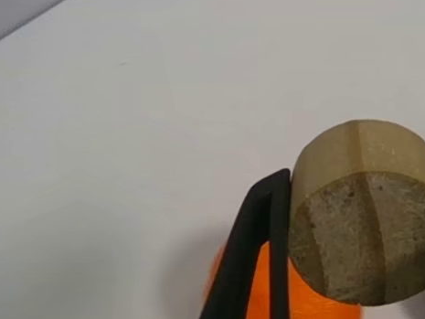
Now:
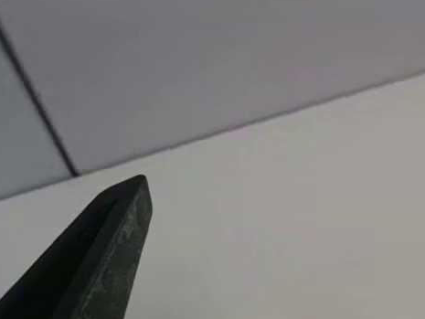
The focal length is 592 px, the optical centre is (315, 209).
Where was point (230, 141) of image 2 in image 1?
[53, 20]
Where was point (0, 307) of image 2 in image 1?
on the gripper
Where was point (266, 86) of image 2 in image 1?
out of view
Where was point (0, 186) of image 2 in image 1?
out of view
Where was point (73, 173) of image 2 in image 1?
out of view
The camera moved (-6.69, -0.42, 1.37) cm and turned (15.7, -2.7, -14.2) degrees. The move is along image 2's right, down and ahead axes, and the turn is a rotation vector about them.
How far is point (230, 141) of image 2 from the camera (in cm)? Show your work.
Match in image 1: (53, 20)
Lens distortion: small
With the camera's turn undone = (53, 20) rotated by (-15.7, 2.7, 14.2) degrees = (130, 139)
Shift in x = 130 − 230 = -100 px
Pixels from centre = 130 − 315 = -185 px
Depth = (focal length × move right − pixels from centre × move ahead) ÷ shift = (592 × (-6.69) − (-185) × 1.37) ÷ (-100) = (-3960.48 − (-253.45)) ÷ (-100) = -3707.03 ÷ (-100) = 37.1 cm
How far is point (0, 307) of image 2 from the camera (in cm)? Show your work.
Match in image 1: it moves with the camera, so can't triangulate
Estimated depth ≈ 8.4 cm
